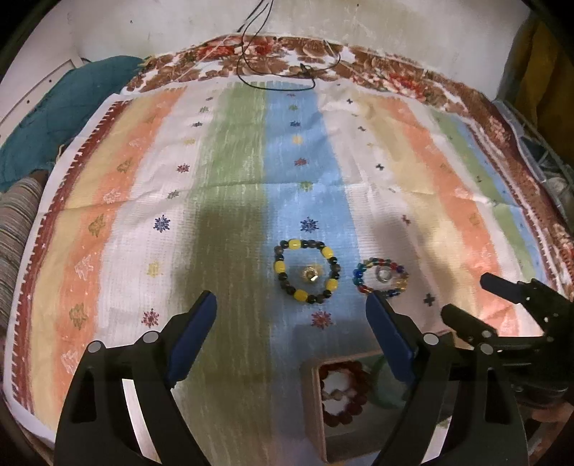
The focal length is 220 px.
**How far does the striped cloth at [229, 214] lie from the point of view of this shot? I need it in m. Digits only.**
0.269

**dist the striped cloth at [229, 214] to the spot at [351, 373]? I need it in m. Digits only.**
0.231

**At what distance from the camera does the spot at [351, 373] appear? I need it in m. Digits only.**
0.185

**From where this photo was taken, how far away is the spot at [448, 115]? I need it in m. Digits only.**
0.542

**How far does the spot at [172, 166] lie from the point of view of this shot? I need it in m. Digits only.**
0.304

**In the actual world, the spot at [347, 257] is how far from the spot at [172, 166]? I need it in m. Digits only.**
0.294

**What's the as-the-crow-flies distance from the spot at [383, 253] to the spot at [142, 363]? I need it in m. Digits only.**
0.266

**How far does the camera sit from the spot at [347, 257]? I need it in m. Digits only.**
0.255

